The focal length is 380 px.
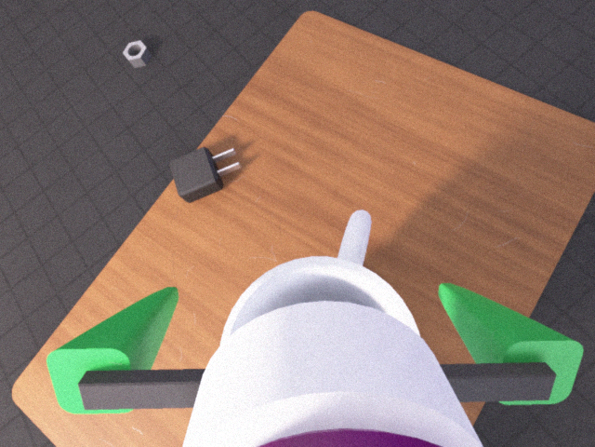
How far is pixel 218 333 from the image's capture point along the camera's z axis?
0.842ft

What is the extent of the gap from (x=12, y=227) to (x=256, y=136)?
8.31 inches

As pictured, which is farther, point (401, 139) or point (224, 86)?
point (224, 86)

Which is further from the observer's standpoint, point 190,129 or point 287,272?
point 190,129

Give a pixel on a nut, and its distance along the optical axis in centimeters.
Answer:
[137,54], 34.9 centimeters

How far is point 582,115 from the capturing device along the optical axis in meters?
0.27

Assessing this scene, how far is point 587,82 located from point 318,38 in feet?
0.67

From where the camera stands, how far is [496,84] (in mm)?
285

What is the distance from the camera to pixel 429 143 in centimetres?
27.7

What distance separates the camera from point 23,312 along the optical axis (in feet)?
0.93

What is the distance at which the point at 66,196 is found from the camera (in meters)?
0.31

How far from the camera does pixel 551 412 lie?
217 mm

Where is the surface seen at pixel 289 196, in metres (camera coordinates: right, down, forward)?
(-0.006, -0.020, 0.281)

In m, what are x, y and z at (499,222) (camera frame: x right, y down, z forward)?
(0.134, -0.001, 0.253)

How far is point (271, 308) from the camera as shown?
0.674ft

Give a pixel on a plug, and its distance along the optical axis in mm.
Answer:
(200, 173), 278 mm

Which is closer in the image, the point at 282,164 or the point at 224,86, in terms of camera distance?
the point at 282,164

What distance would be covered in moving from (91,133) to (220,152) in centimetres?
12.1

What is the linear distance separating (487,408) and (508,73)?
23.5 cm
